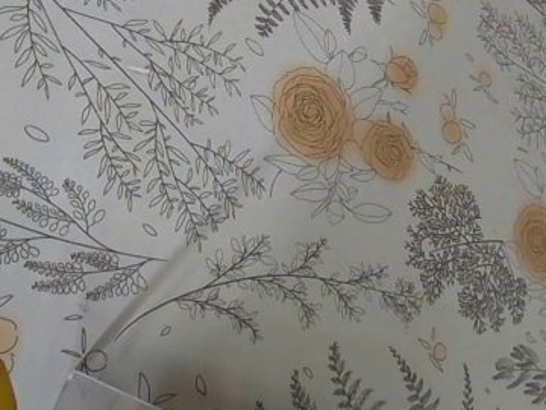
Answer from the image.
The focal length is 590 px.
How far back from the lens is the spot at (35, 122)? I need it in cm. 18.8 cm
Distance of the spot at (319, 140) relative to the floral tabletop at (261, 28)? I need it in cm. 5.1 cm
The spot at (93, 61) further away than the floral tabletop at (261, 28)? nope
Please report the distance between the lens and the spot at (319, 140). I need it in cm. 24.2 cm
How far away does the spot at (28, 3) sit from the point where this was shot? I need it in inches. 7.6 in
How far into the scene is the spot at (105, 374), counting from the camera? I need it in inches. 7.5 in
